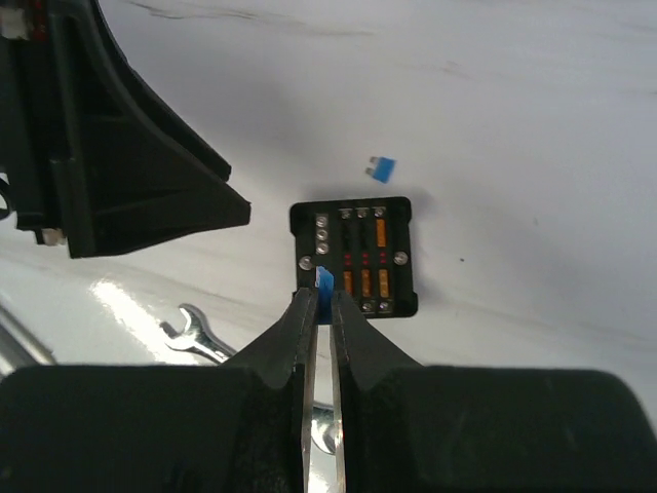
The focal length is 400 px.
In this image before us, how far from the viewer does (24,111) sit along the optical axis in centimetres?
14.2

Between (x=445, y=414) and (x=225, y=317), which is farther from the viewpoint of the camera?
(x=225, y=317)

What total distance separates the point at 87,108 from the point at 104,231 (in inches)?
2.13

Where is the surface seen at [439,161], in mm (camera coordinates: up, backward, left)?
(69, -317, -85)

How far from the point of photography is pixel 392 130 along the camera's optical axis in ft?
1.060

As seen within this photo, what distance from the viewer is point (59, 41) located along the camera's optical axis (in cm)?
12.9

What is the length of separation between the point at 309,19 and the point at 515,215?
0.235 meters

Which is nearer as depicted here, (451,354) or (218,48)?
(451,354)

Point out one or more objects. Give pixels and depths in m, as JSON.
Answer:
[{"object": "small blue blade fuse", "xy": [325, 283], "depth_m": 0.143}]

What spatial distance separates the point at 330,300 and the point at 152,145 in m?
0.101

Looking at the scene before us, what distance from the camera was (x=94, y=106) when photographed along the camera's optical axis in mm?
150

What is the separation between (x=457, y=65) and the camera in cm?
32.5

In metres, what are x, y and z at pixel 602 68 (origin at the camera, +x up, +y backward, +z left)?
(0.143, -0.315, -0.213)

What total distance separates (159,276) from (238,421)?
320mm

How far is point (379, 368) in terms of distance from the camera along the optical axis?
0.252 feet

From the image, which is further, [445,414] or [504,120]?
[504,120]

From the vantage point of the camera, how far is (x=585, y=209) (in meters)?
0.304

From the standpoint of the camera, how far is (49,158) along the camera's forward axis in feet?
0.502
